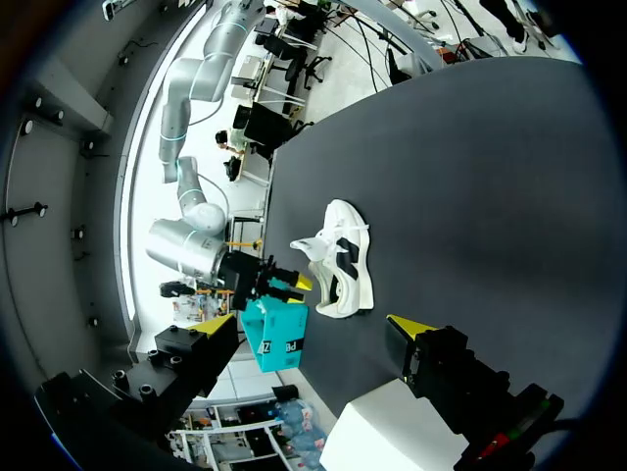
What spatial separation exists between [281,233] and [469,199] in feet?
2.651

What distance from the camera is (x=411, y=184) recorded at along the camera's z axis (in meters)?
0.371

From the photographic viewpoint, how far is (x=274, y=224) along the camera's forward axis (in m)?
1.058

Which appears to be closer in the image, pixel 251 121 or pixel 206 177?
pixel 251 121

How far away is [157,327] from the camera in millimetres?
2881

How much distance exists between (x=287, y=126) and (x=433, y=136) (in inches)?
97.77

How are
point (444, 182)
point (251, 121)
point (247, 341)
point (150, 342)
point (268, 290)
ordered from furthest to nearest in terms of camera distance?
point (247, 341) → point (150, 342) → point (251, 121) → point (268, 290) → point (444, 182)

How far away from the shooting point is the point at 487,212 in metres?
0.234

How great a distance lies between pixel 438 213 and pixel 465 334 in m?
0.217

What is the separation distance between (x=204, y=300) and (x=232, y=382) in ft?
4.970

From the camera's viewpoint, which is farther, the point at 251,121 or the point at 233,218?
the point at 233,218

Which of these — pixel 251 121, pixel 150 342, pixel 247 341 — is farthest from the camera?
pixel 247 341

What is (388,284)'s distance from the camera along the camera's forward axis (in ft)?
1.348

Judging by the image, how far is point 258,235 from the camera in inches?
139.75

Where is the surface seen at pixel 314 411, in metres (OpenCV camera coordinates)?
(0.042, 2.082, 1.894)

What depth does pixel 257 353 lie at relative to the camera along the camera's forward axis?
76.8 centimetres

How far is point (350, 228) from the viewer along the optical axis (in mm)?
471

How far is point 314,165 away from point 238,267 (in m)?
0.494

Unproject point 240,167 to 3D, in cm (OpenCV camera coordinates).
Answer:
(-96.3, -99.6, 257.3)

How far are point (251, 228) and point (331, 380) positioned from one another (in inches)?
125.87

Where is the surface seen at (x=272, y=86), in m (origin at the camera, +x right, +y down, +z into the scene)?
(-0.712, -2.832, 2.998)

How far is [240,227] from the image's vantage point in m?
3.392

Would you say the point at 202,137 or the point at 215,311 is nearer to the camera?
the point at 202,137
